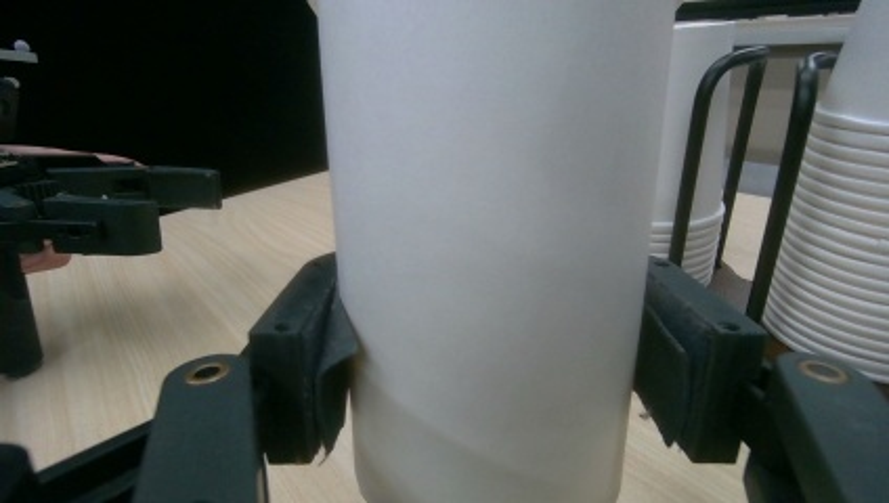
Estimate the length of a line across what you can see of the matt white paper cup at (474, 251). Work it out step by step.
Actual size: about 4.9 cm
Edges: (338, 251), (646, 251)
Apparent size = 646 - 338 = 308 px
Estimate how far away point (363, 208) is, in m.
0.067
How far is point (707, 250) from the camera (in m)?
0.235
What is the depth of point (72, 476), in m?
0.058
